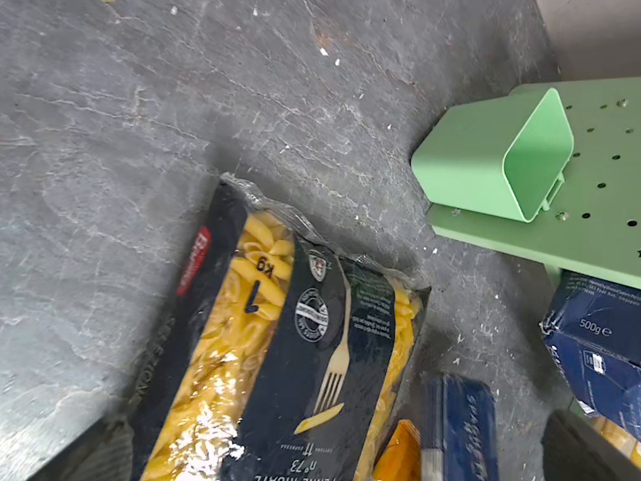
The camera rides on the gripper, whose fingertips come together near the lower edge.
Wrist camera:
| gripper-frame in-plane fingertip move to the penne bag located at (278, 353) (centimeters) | left by 3, down by 10 |
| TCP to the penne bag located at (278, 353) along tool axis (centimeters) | 13 |
